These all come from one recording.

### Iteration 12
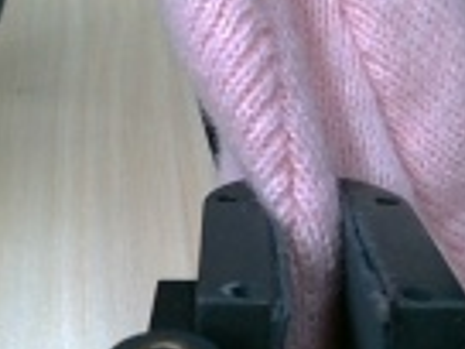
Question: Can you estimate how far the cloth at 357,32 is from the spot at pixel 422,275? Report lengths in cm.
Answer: 5.2 centimeters


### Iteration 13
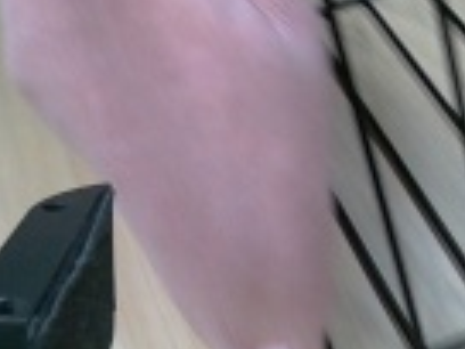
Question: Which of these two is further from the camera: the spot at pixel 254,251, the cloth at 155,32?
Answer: the spot at pixel 254,251

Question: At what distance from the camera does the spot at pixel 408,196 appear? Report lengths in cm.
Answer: 30.4 centimeters

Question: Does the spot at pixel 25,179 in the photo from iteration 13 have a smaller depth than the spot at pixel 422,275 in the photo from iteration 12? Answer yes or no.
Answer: no

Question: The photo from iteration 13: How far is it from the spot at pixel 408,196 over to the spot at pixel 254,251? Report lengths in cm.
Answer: 12.1 centimeters

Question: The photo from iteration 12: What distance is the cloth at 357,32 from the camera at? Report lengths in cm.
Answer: 12.0 centimeters

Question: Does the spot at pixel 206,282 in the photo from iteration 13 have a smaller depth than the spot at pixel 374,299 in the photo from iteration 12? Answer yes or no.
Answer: no

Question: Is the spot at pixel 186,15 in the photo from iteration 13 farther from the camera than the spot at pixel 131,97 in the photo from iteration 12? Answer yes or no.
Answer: no

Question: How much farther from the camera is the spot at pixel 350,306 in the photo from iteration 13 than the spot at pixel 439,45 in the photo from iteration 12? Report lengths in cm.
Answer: 15.8 centimeters

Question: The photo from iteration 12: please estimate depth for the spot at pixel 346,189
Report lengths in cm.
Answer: 10.6 centimeters

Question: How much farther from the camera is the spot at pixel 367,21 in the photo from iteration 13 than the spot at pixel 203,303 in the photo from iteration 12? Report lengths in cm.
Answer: 29.5 centimeters

